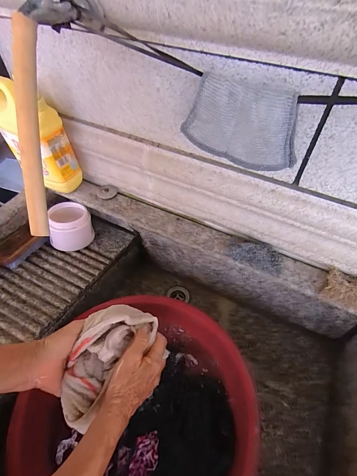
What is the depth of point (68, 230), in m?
0.582
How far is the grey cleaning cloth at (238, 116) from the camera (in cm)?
31.2
